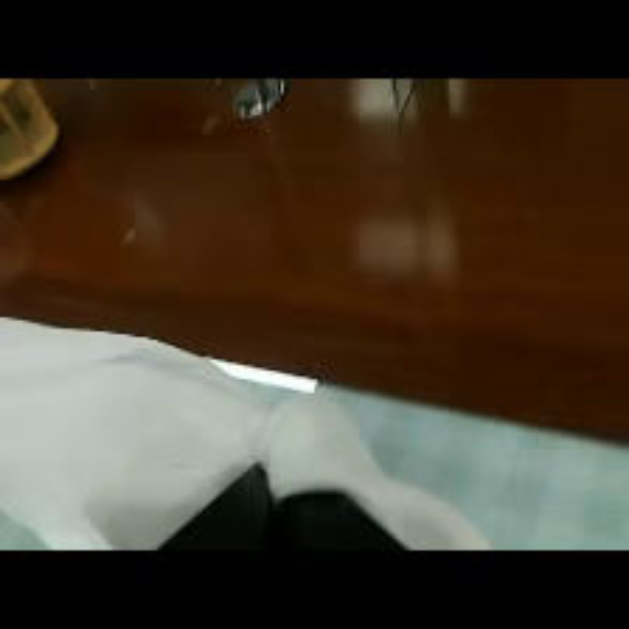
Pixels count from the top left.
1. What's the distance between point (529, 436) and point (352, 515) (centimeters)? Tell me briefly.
Approximately 62.1 centimetres.
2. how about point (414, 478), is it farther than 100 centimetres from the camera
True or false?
False.
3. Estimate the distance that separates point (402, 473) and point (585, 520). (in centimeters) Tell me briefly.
Looks like 18.6 centimetres.
